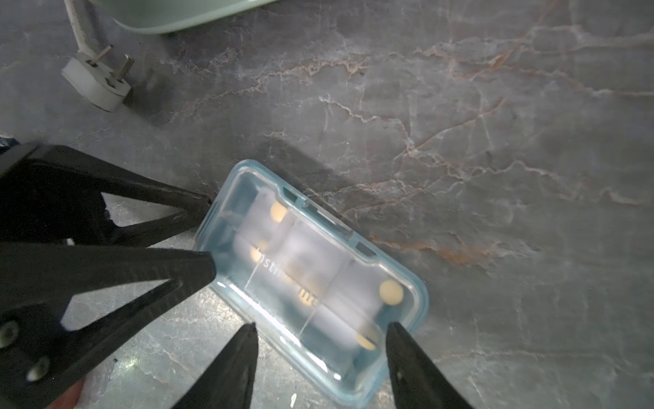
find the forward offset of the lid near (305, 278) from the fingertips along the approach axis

Around 2.8 centimetres to go.

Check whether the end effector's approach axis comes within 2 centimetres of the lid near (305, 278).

yes

